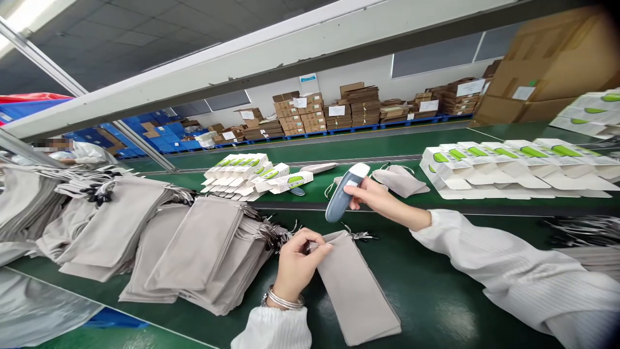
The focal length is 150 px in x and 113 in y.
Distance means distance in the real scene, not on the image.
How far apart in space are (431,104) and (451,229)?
11.587 ft

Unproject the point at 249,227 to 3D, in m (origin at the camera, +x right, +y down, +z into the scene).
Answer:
(-0.121, 0.146, 0.324)

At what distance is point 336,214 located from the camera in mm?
287

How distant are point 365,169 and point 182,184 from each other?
1.444m

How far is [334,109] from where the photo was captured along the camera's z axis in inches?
118.49

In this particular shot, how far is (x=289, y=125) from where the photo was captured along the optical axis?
3379mm

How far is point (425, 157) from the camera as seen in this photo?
0.564 metres

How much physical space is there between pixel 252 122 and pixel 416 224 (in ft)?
13.455

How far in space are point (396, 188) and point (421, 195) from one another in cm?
9.1

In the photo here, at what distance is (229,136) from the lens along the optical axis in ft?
13.255

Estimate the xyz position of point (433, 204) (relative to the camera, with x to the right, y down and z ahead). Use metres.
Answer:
(0.371, 0.112, 0.447)

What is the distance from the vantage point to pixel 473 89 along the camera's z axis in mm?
2147

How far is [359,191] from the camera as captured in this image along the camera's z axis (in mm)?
279

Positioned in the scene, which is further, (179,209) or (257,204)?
(257,204)

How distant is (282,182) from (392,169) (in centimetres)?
40.6

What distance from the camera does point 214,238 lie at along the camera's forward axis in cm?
28.3

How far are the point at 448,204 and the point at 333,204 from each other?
0.383 m

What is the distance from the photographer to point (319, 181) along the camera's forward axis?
0.660 meters

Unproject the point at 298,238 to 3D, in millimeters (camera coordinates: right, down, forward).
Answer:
(-14, 142, 259)
